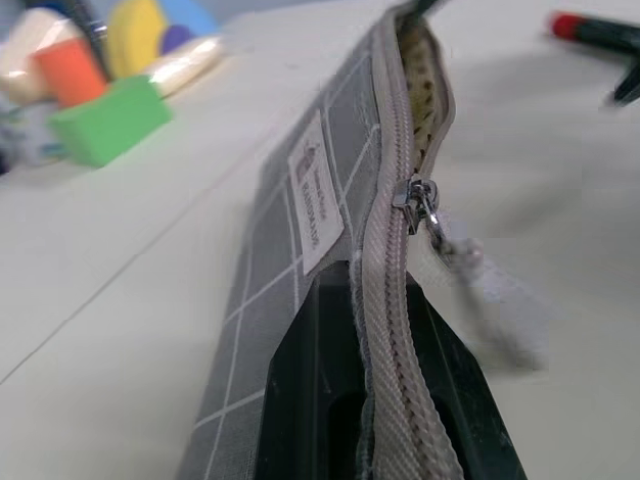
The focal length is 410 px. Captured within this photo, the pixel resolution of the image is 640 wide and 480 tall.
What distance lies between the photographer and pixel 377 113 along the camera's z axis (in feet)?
0.365

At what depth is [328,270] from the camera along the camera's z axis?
81 mm

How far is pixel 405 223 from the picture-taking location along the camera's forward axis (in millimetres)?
80

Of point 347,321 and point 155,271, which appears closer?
point 347,321

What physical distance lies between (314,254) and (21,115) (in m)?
0.430

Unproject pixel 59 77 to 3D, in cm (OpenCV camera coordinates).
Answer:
(-24.5, -15.4, 37.9)

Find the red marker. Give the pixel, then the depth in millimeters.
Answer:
[596,32], 301 millimeters

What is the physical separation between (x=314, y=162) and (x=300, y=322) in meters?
0.083

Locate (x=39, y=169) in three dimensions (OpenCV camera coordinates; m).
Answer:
(-0.299, -0.076, 0.428)

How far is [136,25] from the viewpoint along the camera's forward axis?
0.541m

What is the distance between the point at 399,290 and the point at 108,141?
40.1cm

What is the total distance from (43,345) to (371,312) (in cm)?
21.0

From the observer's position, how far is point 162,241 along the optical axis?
25.3cm

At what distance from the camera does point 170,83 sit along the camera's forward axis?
0.493 m

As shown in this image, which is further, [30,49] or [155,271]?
[30,49]

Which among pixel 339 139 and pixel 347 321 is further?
pixel 339 139

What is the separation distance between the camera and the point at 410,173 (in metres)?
0.089

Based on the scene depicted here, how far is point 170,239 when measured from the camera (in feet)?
0.828
